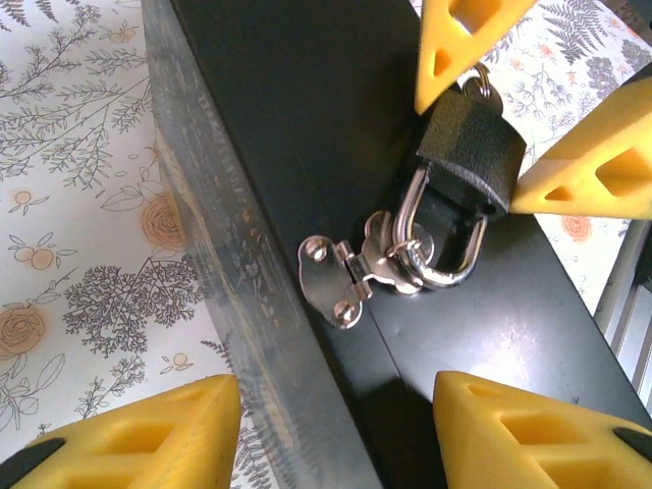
[request] Is the fingertip distance to the silver hasp near (351, 275) shorter than 5 centimeters? Reply YES or NO.
[reply] YES
